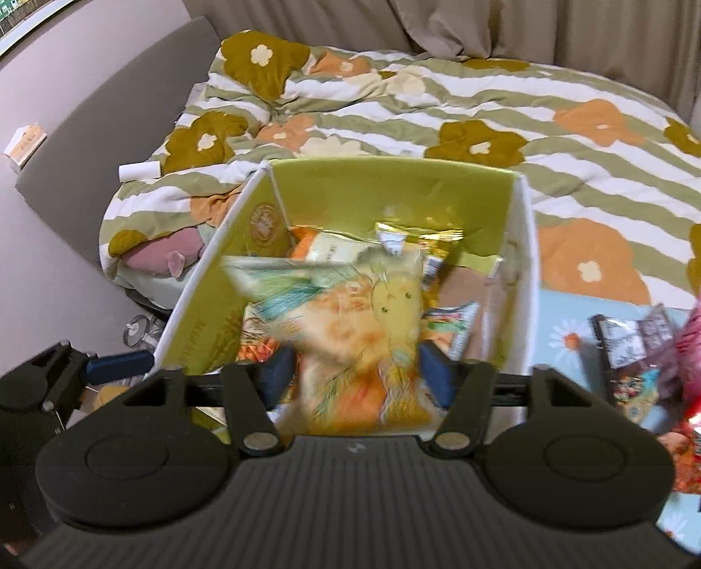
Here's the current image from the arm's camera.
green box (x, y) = (x=394, y=184)
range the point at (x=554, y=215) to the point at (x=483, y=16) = 79.2 centimeters
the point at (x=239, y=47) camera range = 83.0 centimeters
